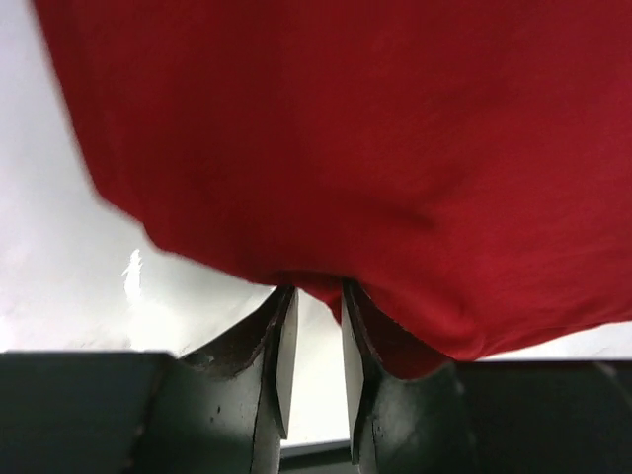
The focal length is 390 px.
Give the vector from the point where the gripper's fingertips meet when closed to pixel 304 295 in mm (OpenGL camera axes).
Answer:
(-5, -6, -15)

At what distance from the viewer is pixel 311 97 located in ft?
0.38

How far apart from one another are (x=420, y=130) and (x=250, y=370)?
9.7cm

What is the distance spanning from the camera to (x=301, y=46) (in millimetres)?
105

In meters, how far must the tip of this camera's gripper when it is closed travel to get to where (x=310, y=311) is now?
0.02

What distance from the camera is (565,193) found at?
0.16 metres

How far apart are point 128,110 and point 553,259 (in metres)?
0.19

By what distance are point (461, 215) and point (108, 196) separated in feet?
0.41

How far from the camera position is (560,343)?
0.24 m

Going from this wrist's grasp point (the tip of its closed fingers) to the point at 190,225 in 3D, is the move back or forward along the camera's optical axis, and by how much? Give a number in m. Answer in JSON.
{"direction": "back", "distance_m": 0.019}

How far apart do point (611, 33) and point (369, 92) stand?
0.08m

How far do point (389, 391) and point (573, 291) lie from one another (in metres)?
0.19

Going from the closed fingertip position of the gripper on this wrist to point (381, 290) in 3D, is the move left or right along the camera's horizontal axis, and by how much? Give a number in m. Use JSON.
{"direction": "right", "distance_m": 0.027}

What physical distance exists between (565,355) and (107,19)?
299mm

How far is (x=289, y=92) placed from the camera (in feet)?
0.37

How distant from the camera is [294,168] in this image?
0.13 metres

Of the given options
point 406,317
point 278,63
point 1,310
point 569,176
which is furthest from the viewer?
point 406,317

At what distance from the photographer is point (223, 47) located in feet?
0.33

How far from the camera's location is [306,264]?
15.0 centimetres

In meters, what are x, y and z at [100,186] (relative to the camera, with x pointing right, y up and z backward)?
(-0.065, 0.015, -0.113)

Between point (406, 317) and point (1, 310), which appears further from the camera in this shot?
point (406, 317)

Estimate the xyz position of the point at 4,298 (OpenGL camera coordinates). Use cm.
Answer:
(-10.4, -2.0, -12.5)

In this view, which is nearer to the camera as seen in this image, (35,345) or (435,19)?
(435,19)

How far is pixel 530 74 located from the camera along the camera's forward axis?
0.408ft

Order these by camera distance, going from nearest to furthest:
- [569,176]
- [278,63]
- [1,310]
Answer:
[278,63], [1,310], [569,176]

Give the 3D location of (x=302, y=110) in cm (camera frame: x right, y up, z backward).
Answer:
(-0.6, 3.9, -11.6)
